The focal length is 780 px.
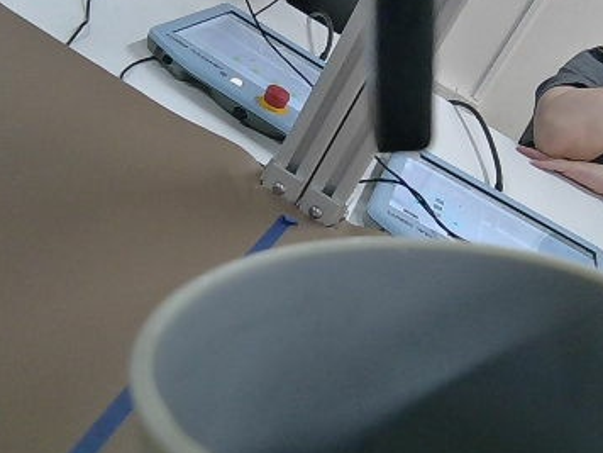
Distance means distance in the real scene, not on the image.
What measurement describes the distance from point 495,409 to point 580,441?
0.016 m

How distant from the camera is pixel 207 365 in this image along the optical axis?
0.132 metres

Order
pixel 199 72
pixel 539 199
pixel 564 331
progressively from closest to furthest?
pixel 564 331, pixel 199 72, pixel 539 199

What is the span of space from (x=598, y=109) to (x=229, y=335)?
1.187 metres

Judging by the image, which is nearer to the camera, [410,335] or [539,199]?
[410,335]

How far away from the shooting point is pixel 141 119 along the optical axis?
1.970ft

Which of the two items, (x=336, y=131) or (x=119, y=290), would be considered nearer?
(x=119, y=290)

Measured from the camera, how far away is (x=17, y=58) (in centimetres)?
59.2

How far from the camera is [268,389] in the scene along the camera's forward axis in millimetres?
143

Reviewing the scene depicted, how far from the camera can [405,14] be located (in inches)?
6.78

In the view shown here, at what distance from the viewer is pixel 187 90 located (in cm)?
88.7

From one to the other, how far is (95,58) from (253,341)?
30.74 inches

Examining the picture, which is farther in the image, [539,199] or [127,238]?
[539,199]

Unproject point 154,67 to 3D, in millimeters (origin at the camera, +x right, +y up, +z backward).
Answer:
(-169, 184, -899)

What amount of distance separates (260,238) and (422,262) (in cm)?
40.7

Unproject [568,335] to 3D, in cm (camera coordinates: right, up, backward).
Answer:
(4.6, -1.9, -13.6)

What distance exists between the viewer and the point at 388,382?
15.0 centimetres

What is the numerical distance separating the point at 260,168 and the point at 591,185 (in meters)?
0.768

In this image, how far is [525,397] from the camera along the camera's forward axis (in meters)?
0.143

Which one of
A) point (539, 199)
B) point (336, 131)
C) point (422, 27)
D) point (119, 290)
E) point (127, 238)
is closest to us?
point (422, 27)

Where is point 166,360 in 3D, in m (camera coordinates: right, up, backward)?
(-0.020, -0.020, -0.122)

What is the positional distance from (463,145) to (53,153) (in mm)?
729

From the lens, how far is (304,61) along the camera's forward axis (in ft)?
3.366
